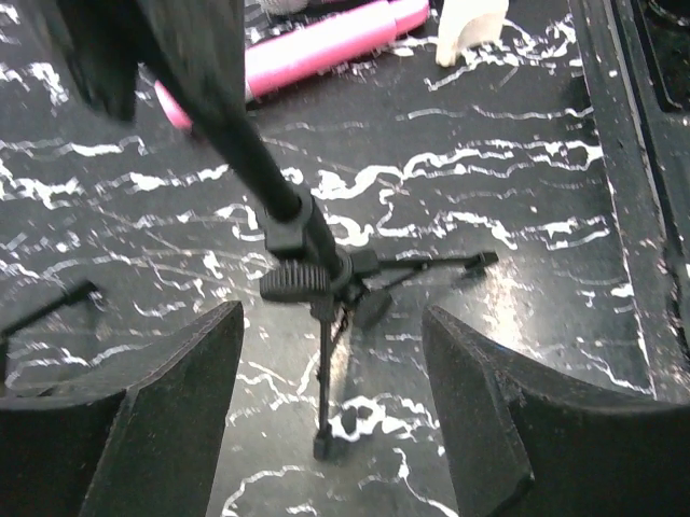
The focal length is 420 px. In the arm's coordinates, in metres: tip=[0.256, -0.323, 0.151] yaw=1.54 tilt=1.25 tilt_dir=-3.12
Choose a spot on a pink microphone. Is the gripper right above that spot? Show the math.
Pink microphone: pixel (293, 56)
Where the gripper would land: (331, 313)
Error right in the picture ~ -0.049 m
Error up in the picture ~ 0.243 m
Picture right, in the arm's axes = (cos(yaw), sin(yaw)) = (cos(1.54), sin(1.54)) = (0.031, 1.000)
Picture up, in the arm's axes = (-sin(yaw), cos(yaw)) = (-1.000, 0.031)
Move = error right * picture right + error up * picture up = -0.049 * (0.031, 1.000) + 0.243 * (-1.000, 0.031) = (-0.245, -0.041) m
Target = tip + move = (0.256, -0.323) + (-0.245, -0.041) = (0.011, -0.364) m
Length of the move = sqrt((-0.245)**2 + (-0.041)**2) = 0.248 m
Lined up (within 0.02 m)? 0.248 >= 0.02, so no
